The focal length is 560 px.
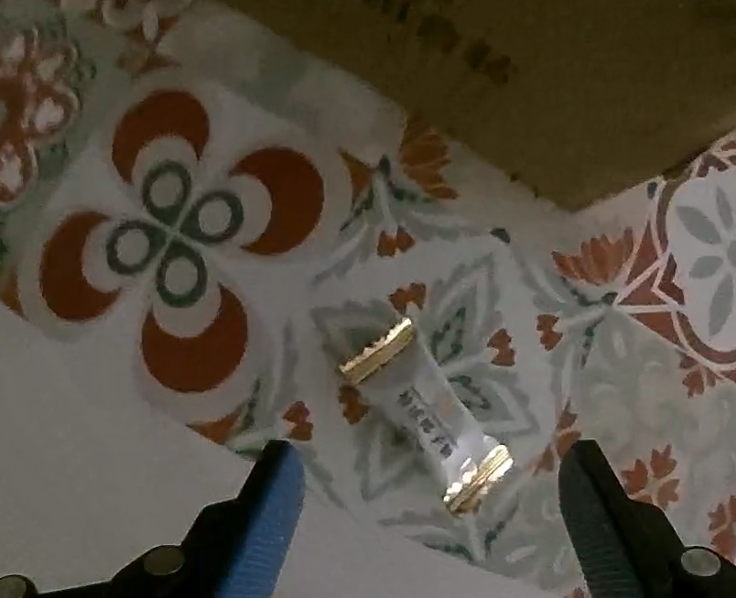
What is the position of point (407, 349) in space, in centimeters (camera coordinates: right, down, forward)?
(1.2, 1.5, 16.8)

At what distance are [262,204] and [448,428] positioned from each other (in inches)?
3.50

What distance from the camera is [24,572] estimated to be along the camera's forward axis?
15.2 centimetres

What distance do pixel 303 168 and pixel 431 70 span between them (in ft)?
0.171

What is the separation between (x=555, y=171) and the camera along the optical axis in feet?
0.522

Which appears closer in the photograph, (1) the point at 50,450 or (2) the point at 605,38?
(2) the point at 605,38

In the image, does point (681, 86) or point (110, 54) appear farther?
point (110, 54)

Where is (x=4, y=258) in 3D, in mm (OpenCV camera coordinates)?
(-124, -13, 163)

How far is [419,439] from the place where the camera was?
16.1 centimetres

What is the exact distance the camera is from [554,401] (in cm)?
17.6

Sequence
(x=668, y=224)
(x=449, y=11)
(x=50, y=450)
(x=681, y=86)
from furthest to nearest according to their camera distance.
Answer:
(x=668, y=224), (x=50, y=450), (x=449, y=11), (x=681, y=86)

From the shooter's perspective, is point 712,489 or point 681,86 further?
point 712,489

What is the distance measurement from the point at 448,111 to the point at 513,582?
15.5 centimetres

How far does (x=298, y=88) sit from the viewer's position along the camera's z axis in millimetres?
179

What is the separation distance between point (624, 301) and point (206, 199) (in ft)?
0.473

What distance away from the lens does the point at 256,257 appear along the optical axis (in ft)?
0.563

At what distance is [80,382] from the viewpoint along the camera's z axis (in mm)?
162

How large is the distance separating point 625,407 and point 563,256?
57 mm

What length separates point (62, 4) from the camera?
0.570ft

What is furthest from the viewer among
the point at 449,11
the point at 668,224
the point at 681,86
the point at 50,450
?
the point at 668,224

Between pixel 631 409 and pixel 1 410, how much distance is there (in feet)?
0.707

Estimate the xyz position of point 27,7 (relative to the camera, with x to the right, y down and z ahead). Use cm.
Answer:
(-13.9, -11.3, 17.2)

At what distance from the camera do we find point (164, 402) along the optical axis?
16.4 cm
